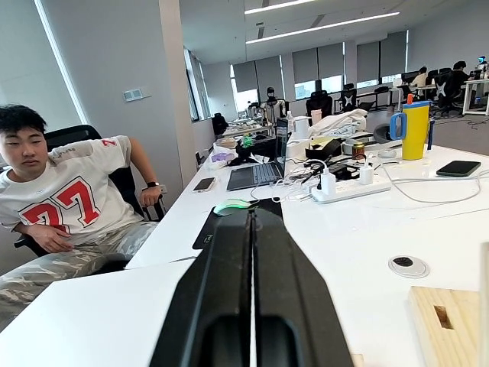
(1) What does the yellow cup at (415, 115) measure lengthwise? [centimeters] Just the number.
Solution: 20.2
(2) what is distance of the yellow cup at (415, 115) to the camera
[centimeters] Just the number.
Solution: 83.5
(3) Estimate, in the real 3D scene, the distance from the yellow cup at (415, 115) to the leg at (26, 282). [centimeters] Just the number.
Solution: 164.1
